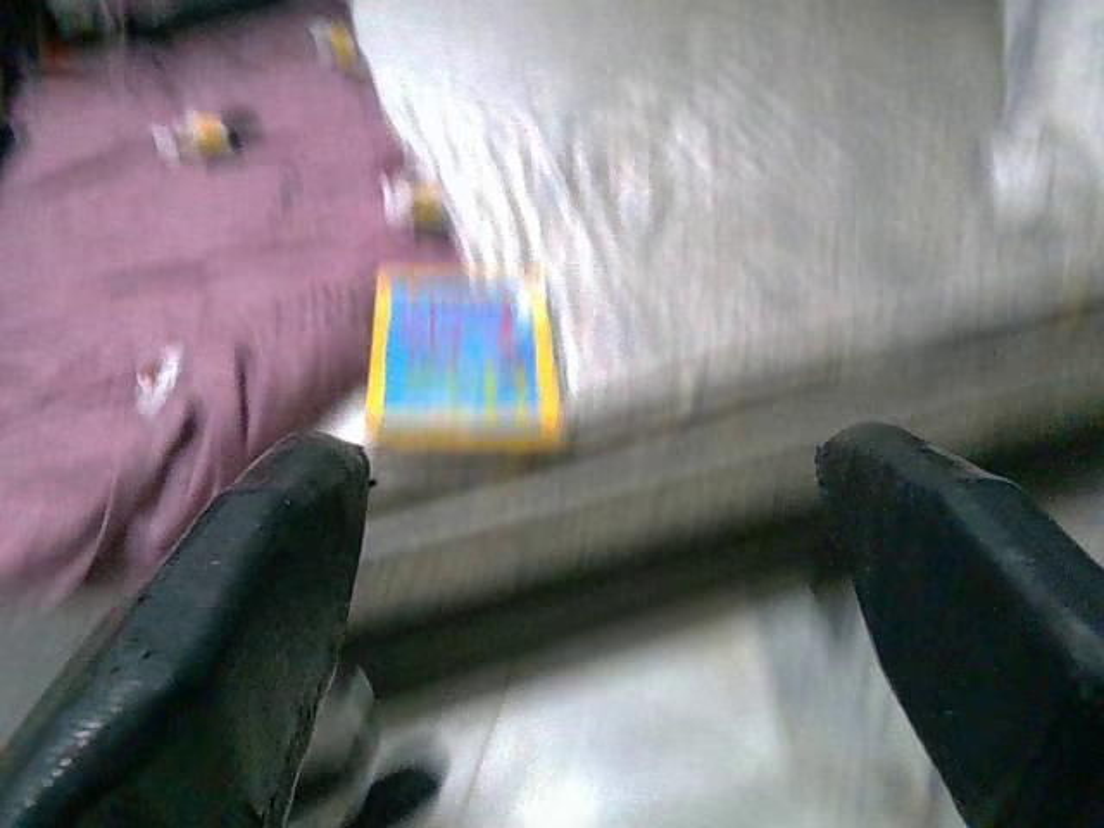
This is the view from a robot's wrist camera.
Which way should the maroon cloth at x=238, y=259 slide to get farther from the centre of the photo, left or right?
Answer:
left
Should a rope on the maroon cloth at x=238, y=259 be pulled leftwards to centre it in the frame?
Answer:
no
